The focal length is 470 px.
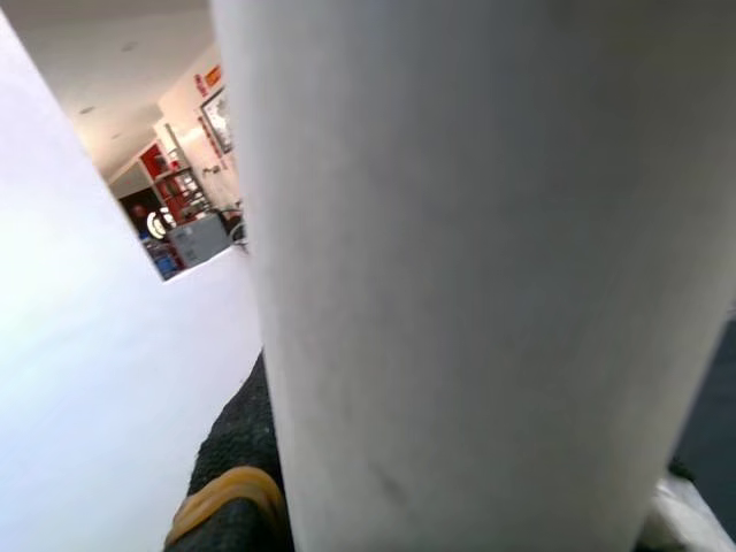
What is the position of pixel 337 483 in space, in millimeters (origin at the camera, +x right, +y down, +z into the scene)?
(-4, 28, 61)

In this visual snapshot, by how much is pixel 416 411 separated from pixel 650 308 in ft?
0.092

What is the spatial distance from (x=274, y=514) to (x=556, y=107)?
6.2 centimetres

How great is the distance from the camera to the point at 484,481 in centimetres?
5.6

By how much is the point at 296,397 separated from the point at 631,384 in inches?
1.62

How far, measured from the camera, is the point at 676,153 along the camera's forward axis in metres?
0.048

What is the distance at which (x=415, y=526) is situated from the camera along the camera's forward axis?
0.059 metres

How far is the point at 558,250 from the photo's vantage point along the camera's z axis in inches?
1.98

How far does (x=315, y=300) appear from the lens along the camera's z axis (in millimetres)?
56

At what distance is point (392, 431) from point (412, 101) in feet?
0.123

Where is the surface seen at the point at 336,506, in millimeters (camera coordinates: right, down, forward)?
(-4, 32, 62)

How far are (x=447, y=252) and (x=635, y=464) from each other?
37mm

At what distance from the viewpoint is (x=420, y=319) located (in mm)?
51

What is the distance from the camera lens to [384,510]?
5.9cm

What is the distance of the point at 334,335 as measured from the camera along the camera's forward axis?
56 mm

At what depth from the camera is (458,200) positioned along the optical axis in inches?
1.95

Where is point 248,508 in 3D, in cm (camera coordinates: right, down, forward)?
(-1.6, 3.2, 6.1)
